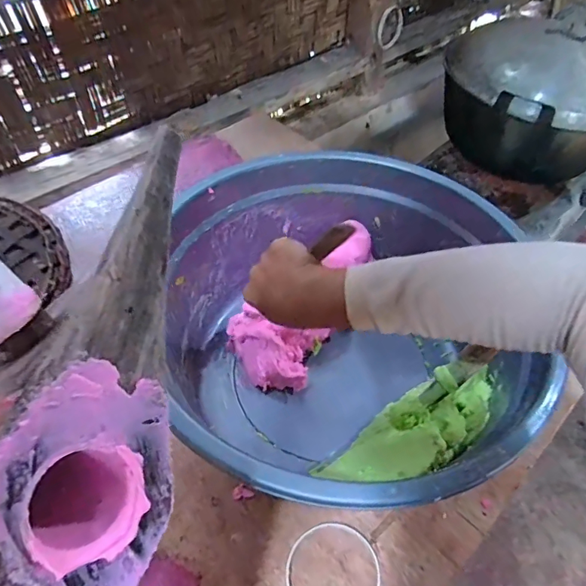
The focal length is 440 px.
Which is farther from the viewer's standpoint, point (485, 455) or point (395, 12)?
point (395, 12)

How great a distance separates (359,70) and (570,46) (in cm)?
47.4

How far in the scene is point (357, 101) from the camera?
3.939 ft

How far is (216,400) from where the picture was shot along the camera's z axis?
52.1cm

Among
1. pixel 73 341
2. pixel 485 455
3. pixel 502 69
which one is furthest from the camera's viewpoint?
pixel 502 69

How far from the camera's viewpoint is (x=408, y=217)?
57.0 centimetres

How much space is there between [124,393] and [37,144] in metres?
0.80

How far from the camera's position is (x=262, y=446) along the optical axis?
1.610ft

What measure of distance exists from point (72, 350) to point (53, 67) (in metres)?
0.77

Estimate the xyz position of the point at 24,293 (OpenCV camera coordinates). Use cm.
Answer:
(-12.4, 0.1, 21.6)

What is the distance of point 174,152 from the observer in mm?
207

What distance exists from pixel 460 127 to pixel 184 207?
770 mm

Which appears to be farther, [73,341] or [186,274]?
[186,274]

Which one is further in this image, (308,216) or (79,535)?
(308,216)

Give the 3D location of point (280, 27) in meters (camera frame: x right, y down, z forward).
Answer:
(-0.024, -0.581, 1.016)

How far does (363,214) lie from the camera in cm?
60.1

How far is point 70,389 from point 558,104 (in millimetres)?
1004

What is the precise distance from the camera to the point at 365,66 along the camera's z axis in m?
1.17

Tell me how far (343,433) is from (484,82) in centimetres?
76.3

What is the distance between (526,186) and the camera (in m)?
0.97

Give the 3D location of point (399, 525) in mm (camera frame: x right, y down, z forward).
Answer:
(109, 240, 438)

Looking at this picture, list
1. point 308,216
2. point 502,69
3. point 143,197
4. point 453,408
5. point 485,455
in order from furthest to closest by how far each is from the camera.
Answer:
point 502,69 > point 308,216 > point 453,408 > point 485,455 > point 143,197

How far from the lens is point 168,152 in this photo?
0.20 metres
